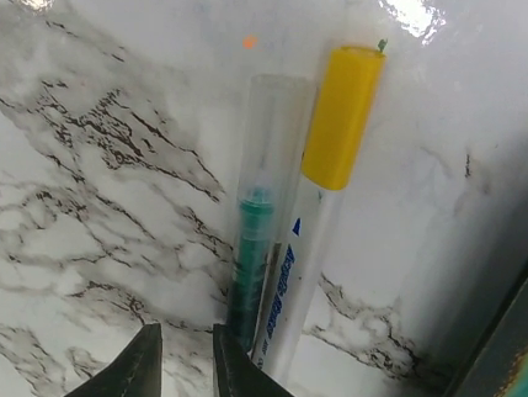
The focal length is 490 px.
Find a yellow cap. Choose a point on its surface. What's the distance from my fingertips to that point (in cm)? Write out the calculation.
Where the fingertips would meet: pixel (186, 335), depth ≈ 14.9 cm
Yellow cap: pixel (348, 84), depth ≈ 10.5 cm
Forward = object depth - fingertip depth = 10.5 - 14.9 = -4.4 cm
Right of the fingertips ≈ 3.7 cm
Down from the fingertips ≈ -6.0 cm
Distance = √(forward² + right² + down²) = √((-4.4)² + 3.7² + (-6.0)²) = 8.3 cm
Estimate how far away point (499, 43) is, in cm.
10.6
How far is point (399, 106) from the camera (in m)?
0.115
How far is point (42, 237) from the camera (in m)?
0.143
